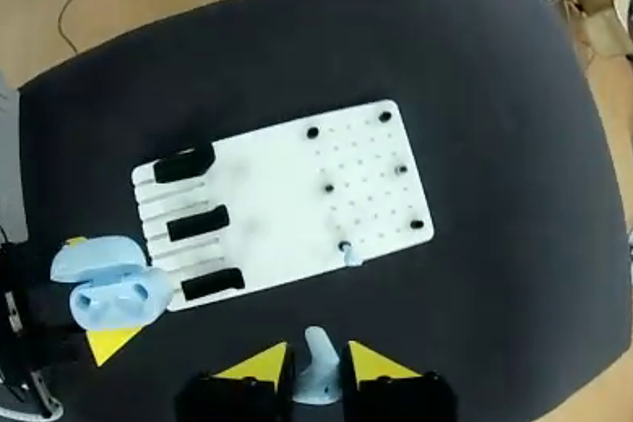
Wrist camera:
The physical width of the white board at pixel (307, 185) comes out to 15.6 centimetres.
